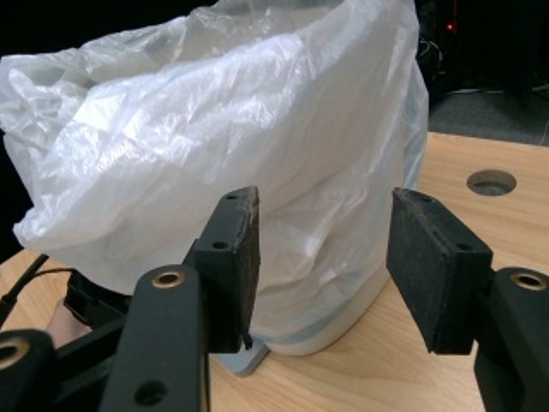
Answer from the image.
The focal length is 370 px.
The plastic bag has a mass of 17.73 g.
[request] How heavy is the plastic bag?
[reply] The plastic bag has a mass of 17.73 g.
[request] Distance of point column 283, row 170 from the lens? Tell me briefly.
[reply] Looks like 16.4 cm.
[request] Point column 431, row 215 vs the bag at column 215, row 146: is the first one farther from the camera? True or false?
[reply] False.
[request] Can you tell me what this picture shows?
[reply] A black two-fingered gripper is open in front of a pale container with a translucent white plastic bag over it, on a light wooden surface.
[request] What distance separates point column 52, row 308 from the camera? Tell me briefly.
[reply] About 45.9 cm.
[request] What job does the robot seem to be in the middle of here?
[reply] It seems to be handling or reaching toward a plastic liner on a bin.
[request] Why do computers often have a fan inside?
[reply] The fan moves air through the computer to keep its parts from overheating.
